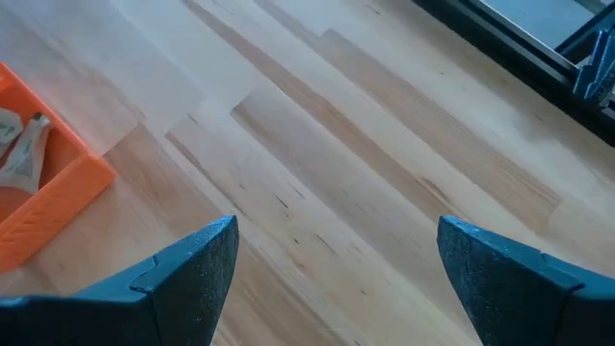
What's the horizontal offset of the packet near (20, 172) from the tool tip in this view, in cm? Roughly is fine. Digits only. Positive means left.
22
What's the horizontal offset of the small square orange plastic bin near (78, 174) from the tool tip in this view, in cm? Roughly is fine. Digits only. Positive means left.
15
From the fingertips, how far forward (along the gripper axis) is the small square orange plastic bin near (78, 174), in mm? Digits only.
77
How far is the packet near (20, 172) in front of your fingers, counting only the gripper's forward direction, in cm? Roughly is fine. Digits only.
11
